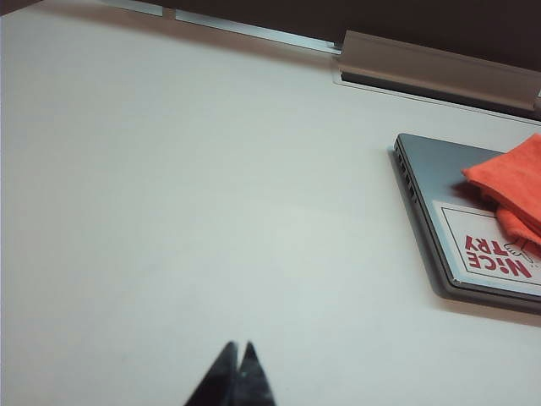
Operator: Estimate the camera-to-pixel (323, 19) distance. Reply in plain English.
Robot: Close to 0.681 meters.
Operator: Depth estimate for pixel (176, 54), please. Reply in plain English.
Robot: Somewhere near 0.572 meters.
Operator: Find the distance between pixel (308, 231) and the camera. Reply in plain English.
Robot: About 0.317 meters from the camera.
